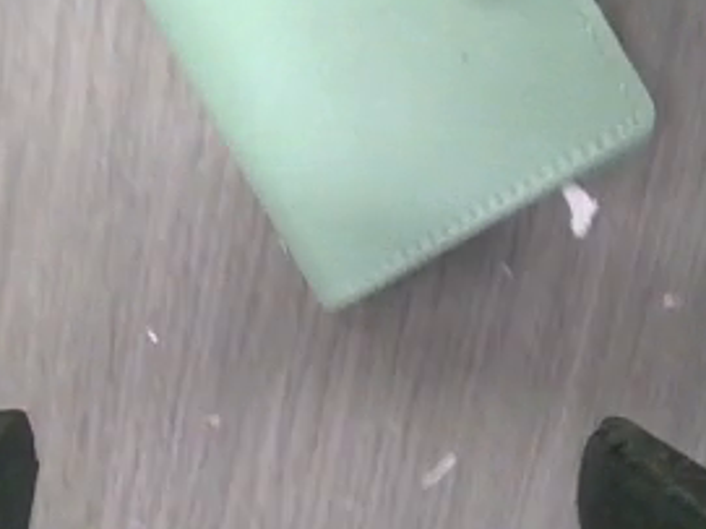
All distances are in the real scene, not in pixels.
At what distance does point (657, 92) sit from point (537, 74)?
35 mm

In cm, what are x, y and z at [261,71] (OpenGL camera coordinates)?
(-1.8, 3.7, -21.7)

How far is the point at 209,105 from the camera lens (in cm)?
22.3

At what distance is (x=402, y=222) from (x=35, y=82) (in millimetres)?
88

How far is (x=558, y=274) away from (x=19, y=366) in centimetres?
12.2

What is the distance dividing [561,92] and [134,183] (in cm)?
9.4

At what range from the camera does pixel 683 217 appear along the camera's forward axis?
233mm

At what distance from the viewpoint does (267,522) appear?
0.26 m

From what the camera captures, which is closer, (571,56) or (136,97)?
(571,56)

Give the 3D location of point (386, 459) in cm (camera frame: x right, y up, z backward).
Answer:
(0.7, -4.4, -25.0)

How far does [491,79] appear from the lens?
210mm

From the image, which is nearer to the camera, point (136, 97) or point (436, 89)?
point (436, 89)

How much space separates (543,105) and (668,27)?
3.7cm

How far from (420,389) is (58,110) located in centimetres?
9.9

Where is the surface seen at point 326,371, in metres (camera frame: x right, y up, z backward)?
(-0.006, -0.024, -0.248)

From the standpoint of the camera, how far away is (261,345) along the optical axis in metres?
0.25

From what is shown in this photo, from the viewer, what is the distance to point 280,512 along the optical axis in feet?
0.84

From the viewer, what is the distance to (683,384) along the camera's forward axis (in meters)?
0.24

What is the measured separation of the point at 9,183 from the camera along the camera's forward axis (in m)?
0.25

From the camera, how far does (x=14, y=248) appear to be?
250 millimetres
